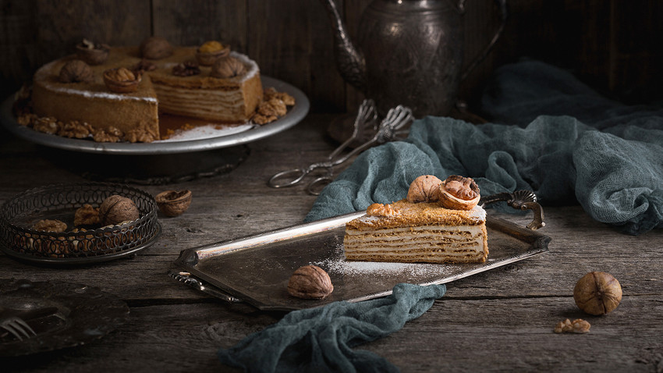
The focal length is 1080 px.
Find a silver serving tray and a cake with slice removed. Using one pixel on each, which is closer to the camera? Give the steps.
Silver serving tray: at (324, 249), depth ≈ 93.9 cm
Cake with slice removed: at (147, 93), depth ≈ 112.9 cm
Comparison: 93.9 < 112.9
Closer to the camera: silver serving tray
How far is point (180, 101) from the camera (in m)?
1.215
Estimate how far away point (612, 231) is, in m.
0.992
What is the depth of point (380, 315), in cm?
82.6
